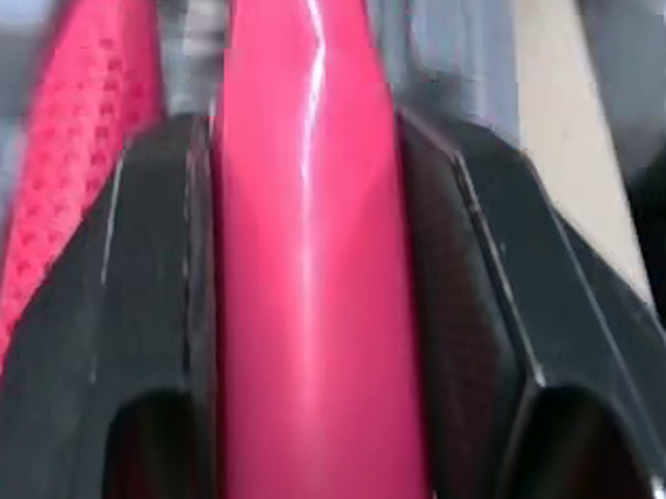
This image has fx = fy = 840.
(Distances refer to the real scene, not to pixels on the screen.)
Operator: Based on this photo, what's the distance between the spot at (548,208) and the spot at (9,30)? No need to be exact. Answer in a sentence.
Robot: Between the spot at (548,208) and the spot at (9,30), the distance is 11 centimeters.
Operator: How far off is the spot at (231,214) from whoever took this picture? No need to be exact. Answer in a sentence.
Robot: Relative to the camera, the spot at (231,214) sits at a depth of 8 centimeters.
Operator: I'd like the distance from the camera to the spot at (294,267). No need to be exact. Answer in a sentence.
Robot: The spot at (294,267) has a depth from the camera of 8 centimeters.
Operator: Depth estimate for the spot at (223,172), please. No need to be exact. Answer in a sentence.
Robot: The camera is separated from the spot at (223,172) by 8 centimeters.
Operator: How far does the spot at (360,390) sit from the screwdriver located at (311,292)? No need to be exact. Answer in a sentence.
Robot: A string stretched from the screwdriver located at (311,292) to the spot at (360,390) would measure 1 centimeter.
